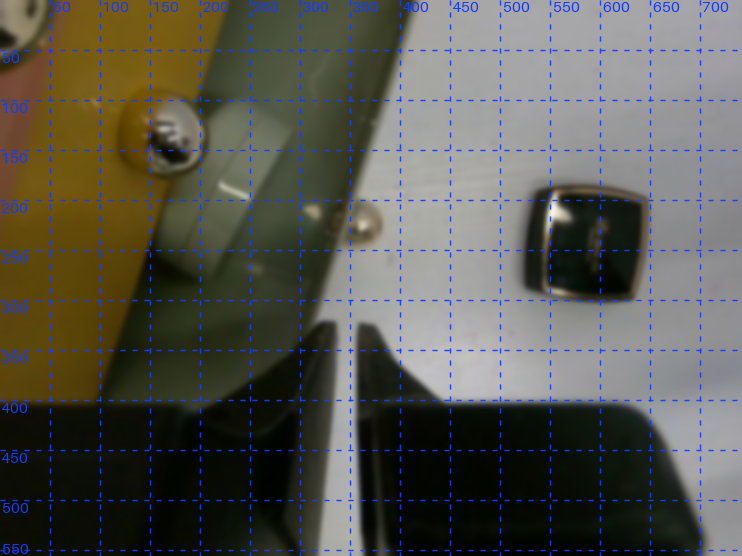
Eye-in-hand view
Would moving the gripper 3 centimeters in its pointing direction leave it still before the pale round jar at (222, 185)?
yes
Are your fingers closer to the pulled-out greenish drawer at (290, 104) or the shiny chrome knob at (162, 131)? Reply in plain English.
Of the two candidates, the pulled-out greenish drawer at (290, 104) and the shiny chrome knob at (162, 131), the one nearest the TCP is the shiny chrome knob.
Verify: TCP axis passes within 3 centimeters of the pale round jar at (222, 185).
no
